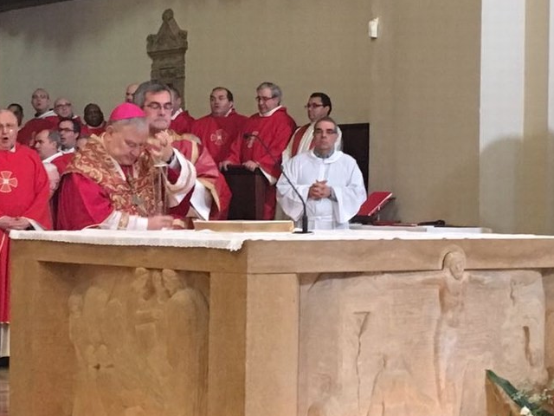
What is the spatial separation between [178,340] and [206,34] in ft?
30.1

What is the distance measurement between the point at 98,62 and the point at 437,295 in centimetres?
1057

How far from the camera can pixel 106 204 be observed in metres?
7.19

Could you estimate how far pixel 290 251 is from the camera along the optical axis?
5.55m

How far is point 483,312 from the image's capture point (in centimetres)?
629

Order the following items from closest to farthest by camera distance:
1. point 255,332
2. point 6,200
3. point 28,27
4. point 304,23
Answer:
1. point 255,332
2. point 6,200
3. point 304,23
4. point 28,27

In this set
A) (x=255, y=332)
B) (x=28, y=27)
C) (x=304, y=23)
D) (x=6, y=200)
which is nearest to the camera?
(x=255, y=332)

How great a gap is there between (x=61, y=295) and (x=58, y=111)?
26.4 feet

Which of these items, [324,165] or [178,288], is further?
[324,165]

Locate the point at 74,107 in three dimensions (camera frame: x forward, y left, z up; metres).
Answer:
(16.59, 2.10, 1.05)

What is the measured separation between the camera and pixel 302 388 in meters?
5.79

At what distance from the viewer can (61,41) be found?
1683cm

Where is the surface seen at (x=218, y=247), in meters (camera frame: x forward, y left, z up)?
(5.58, 0.20, -0.14)

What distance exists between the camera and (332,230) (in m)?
6.50

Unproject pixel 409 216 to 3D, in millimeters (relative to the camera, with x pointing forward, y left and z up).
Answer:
(11773, -964, -61)

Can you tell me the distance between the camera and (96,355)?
6305 millimetres

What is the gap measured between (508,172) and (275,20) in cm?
341

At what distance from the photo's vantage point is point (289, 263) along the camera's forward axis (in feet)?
18.2

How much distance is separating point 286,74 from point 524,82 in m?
2.93

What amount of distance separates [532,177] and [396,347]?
5.65m

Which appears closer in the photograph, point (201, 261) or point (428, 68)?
point (201, 261)

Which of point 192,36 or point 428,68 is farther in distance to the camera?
point 192,36

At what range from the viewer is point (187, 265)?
5.76 meters
